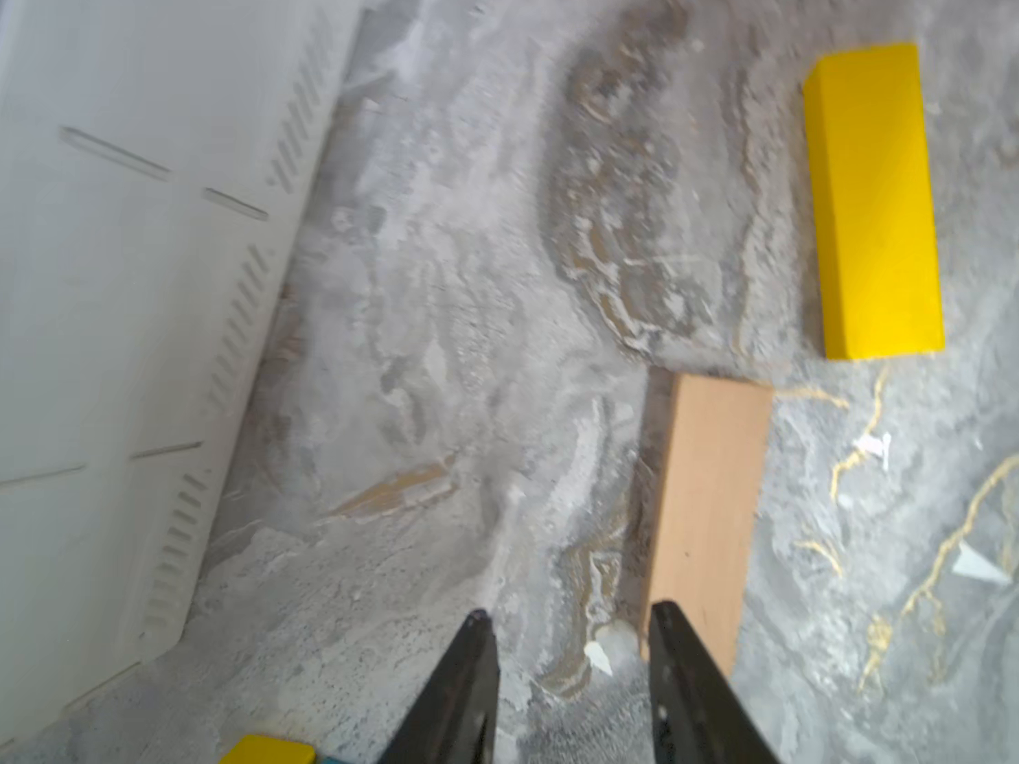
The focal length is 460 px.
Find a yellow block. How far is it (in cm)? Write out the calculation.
Location: (880, 287)
Opposite edges: (858, 50), (885, 355)
Apparent size = √((885 - 858)² + (355 - 50)²) = 306 px
Actual size ≈ 9.0 cm
Depth = focal length × actual size / apparent size = 460 × 9.0 / 306 = 13.5 cm
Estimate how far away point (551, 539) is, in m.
0.168
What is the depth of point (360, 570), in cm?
17.6
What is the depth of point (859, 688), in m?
0.157
